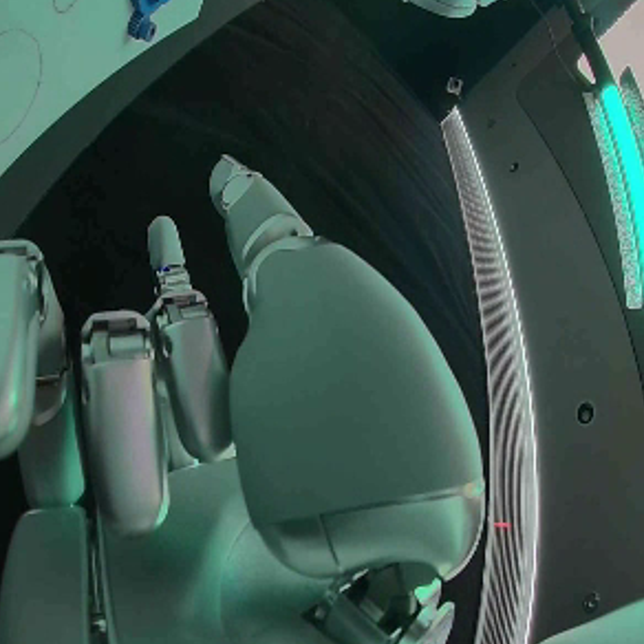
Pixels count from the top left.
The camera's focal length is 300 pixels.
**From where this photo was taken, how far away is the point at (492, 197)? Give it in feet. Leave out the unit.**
6.2

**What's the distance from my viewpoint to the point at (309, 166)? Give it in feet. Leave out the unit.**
3.2

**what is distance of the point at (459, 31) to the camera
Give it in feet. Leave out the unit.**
6.8

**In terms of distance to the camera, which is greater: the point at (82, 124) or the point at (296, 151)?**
point at (296, 151)

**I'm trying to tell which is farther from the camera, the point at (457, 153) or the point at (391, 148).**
point at (457, 153)

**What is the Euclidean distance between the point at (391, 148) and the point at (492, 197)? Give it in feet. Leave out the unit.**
3.0

